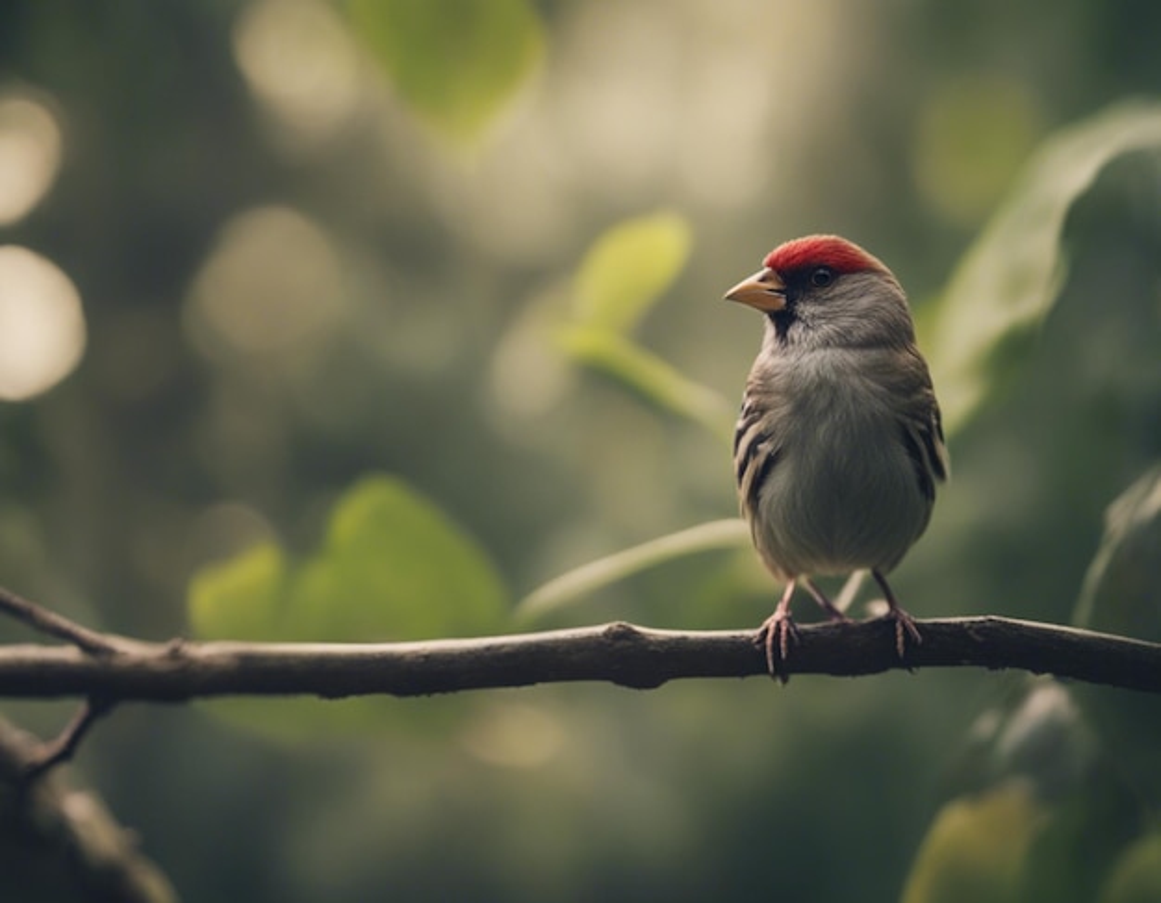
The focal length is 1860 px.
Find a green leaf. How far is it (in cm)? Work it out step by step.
Pixel: (353, 603)
Endpoints: (197, 636), (483, 555)
Size in pixels = sqrt((483 - 197)**2 + (636 - 555)**2) = 297 px
True size ~ 7.2 cm
Distance = focal length * true size / size in pixels = 1860 * 7.2 / 297 = 45.1 cm
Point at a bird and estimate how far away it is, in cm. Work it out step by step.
Pixel: (833, 429)
Endpoints: (781, 677), (829, 236)
Size in pixels = sqrt((829 - 781)**2 + (677 - 236)**2) = 444 px
True size ~ 11.0 cm
Distance = focal length * true size / size in pixels = 1860 * 11.0 / 444 = 46.1 cm
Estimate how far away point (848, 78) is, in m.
0.630
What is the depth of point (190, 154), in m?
0.671
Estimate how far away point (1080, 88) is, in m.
0.600
